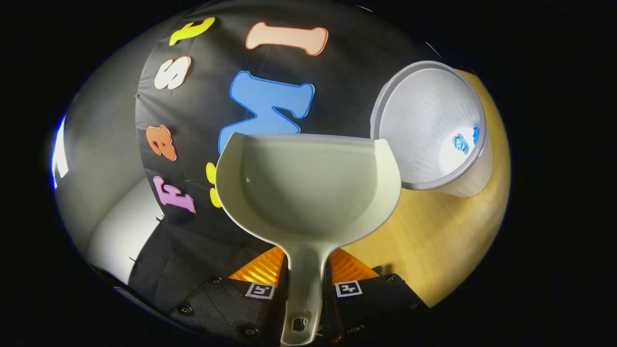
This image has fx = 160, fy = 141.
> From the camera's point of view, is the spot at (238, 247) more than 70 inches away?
No
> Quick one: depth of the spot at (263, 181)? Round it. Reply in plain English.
Depth: 6 inches.
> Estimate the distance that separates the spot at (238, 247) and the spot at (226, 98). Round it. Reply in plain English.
Around 31 inches, point to point.
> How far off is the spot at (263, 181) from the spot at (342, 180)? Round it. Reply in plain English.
Just about 3 inches.
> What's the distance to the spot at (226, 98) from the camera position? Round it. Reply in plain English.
16 inches or so.
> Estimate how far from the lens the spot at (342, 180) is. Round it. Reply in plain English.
Looks like 6 inches.
